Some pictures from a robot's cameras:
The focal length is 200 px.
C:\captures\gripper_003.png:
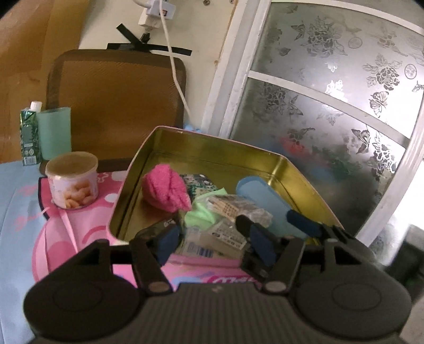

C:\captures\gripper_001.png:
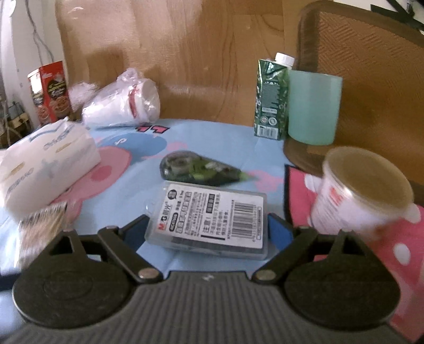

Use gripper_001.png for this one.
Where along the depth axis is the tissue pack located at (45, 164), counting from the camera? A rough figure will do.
I'd say 0.18 meters.
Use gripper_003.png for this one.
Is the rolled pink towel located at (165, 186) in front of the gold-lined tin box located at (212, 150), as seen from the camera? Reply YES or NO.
YES
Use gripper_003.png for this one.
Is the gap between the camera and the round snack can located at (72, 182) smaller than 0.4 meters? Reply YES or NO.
YES
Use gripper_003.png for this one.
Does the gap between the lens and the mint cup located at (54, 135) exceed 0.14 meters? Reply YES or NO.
YES
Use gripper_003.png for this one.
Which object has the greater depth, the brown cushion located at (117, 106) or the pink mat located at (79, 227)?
The brown cushion is further.
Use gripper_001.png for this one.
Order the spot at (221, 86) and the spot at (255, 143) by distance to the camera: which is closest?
It looks like the spot at (255, 143) is nearer.
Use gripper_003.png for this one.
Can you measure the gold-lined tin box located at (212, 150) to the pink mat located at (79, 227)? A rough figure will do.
Just about 0.31 meters.
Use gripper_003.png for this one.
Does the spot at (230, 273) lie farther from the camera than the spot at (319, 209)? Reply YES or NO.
NO
